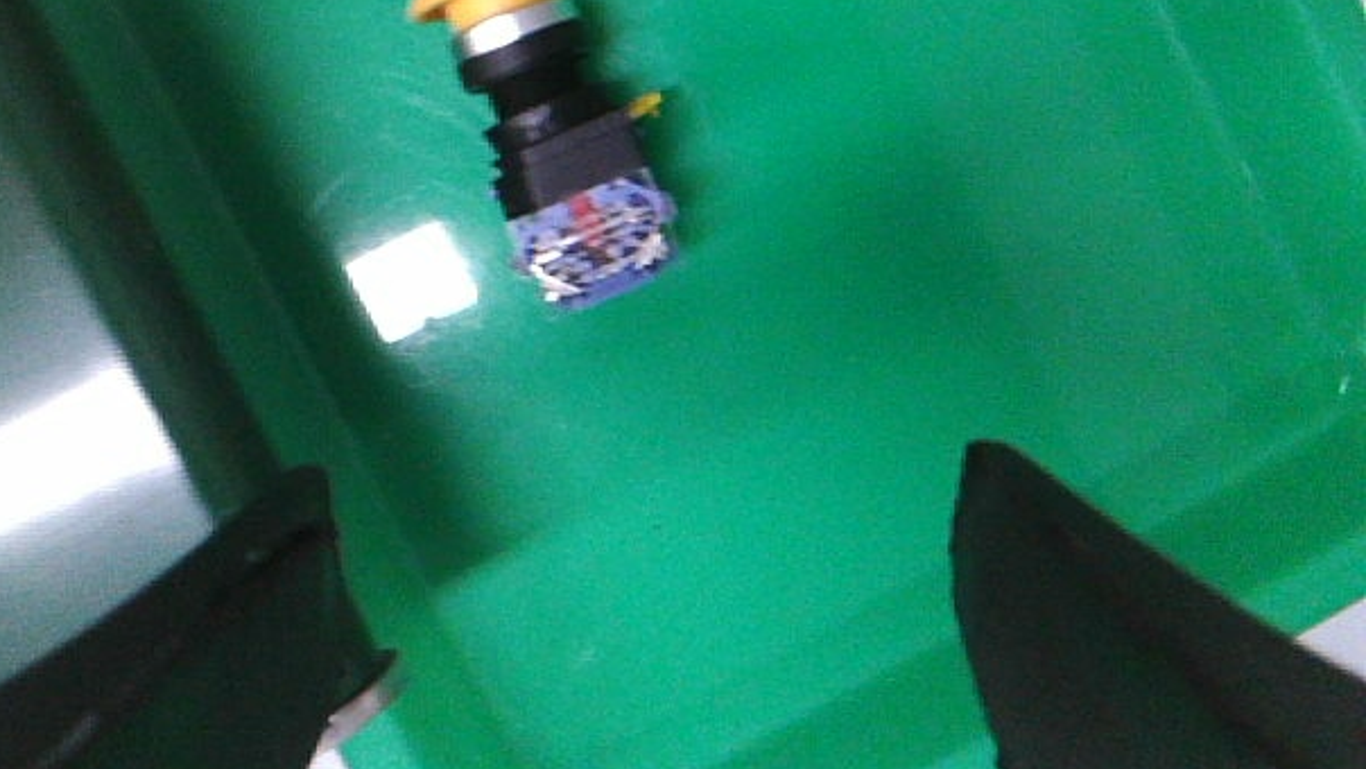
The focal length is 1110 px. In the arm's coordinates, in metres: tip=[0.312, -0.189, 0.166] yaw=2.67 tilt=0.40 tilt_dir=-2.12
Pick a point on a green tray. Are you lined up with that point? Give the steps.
Green tray: at (987, 1)
Going straight down, the gripper lands at: (639, 395)
Offset right in the picture ≈ 0.086 m
Offset up in the picture ≈ 0.092 m
Picture right, in the arm's axes = (cos(yaw), sin(yaw)) = (cos(2.67), sin(2.67)) = (-0.891, 0.454)
Picture up, in the arm's axes = (-sin(yaw), cos(yaw)) = (-0.454, -0.891)
Move = offset right × picture right + offset up × picture up = 0.086 × (-0.891, 0.454) + 0.092 × (-0.454, -0.891) = (-0.118, -0.043) m
Target = tip + move = (0.312, -0.189) + (-0.118, -0.043) = (0.194, -0.232) m
Distance to move = √((-0.118)² + (-0.043)²) = 0.126 m
Lined up (within 0.02 m)? 0.126 ≥ 0.02, so no
